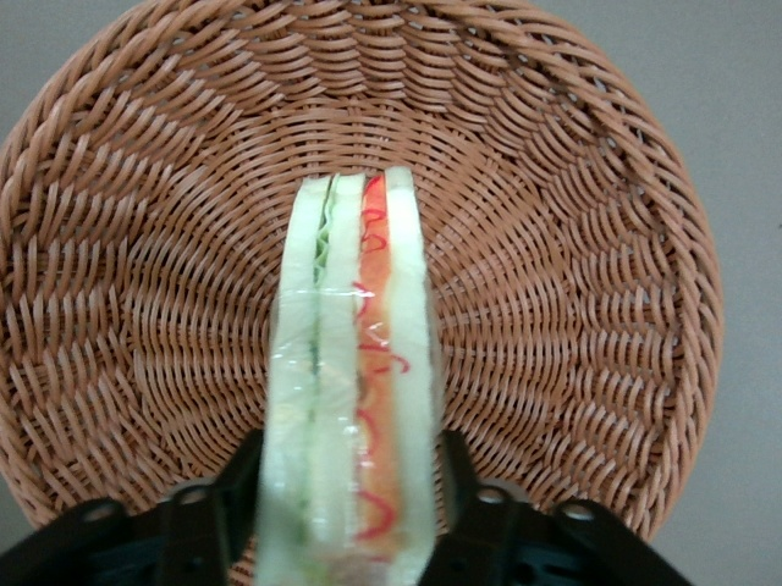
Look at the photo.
[request] Which sideways move, left or right, gets the gripper away from the basket located at (588, 281)?
[reply] left
[request] Is the basket located at (588, 281) a place that the sandwich located at (353, 391) reaches by moving closer to the camera or farther from the camera?
[reply] farther
[request] The basket located at (588, 281) stays put; if you carried the sandwich located at (353, 391) there, would you move it right or left across the image?
[reply] right
[request] To place the sandwich located at (353, 391) at the basket located at (588, 281), would a person move it down or up in the picture?
[reply] up
